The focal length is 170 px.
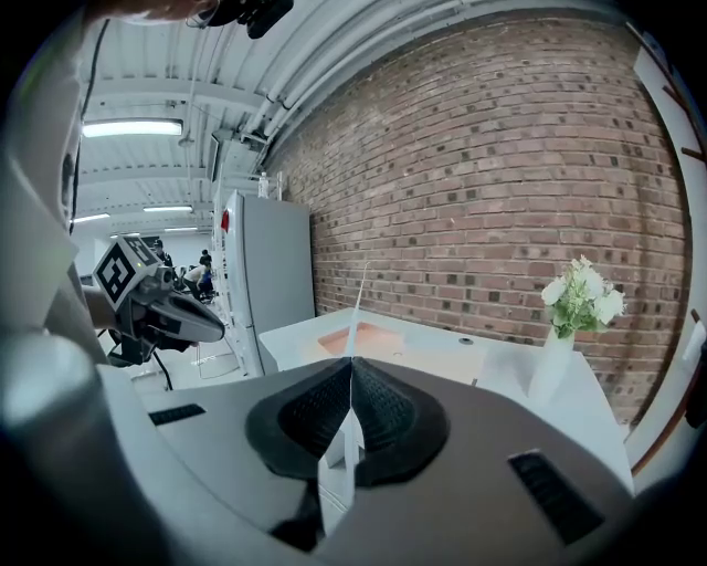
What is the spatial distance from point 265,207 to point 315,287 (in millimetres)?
745

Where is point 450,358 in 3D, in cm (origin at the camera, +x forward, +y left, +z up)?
(47.7, -31.8, -27.0)

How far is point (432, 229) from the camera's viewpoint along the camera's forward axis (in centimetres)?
70.0

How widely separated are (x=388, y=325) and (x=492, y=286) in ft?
1.62

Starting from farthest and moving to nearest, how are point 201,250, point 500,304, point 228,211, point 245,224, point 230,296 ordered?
point 201,250 → point 230,296 → point 228,211 → point 245,224 → point 500,304

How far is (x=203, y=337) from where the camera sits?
165 millimetres

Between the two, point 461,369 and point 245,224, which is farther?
point 245,224

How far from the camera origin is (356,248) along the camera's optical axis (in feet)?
3.41

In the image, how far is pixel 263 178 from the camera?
1.00 meters

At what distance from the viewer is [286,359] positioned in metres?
0.53

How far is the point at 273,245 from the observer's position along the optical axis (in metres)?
1.04

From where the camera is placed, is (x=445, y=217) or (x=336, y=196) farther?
(x=336, y=196)

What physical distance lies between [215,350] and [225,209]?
1786 millimetres

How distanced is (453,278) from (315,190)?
3.981ft

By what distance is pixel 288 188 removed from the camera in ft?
5.24

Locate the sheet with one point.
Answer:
(358, 295)

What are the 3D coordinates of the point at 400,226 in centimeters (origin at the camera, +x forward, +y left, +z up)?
(81.0, -23.5, 26.1)

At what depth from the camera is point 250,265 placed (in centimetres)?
93.2
